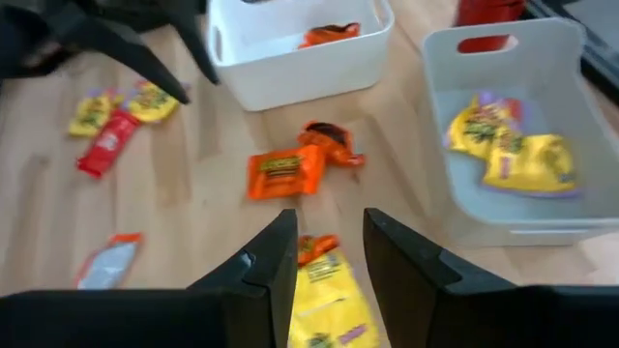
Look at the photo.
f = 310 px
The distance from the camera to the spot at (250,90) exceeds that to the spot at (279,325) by 28.1 centimeters.
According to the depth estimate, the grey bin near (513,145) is 29.5 centimeters from the camera.
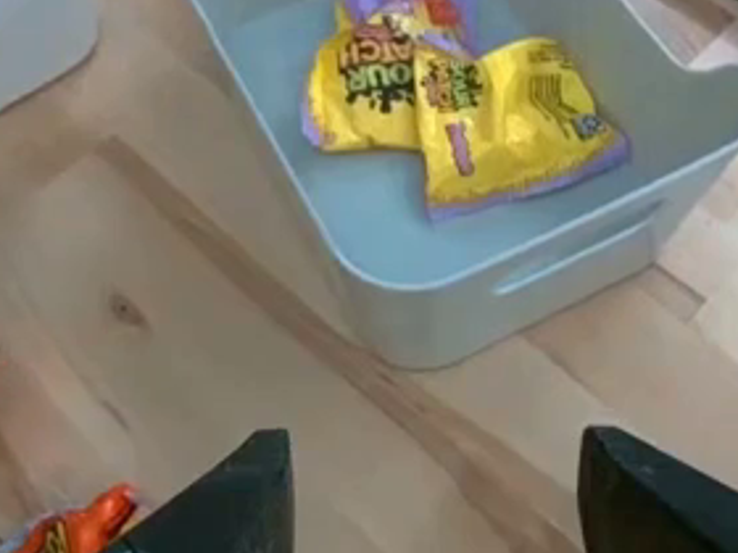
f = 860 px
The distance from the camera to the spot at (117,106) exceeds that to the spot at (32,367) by 5.4 centimeters.
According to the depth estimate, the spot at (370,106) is 33.7 centimeters from the camera.
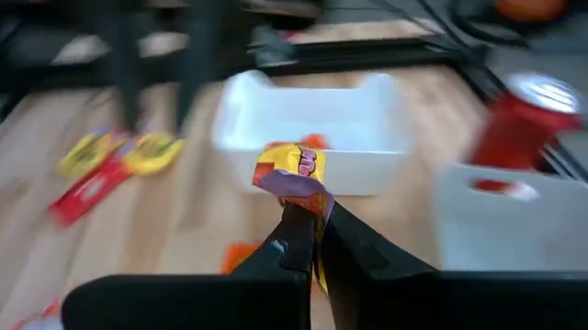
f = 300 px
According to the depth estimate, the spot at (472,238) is 30.5 centimeters from the camera.
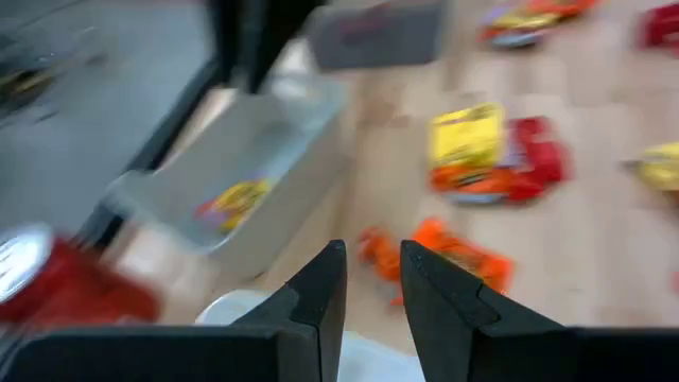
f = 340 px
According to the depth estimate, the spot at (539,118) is 34.7 centimeters from the camera.
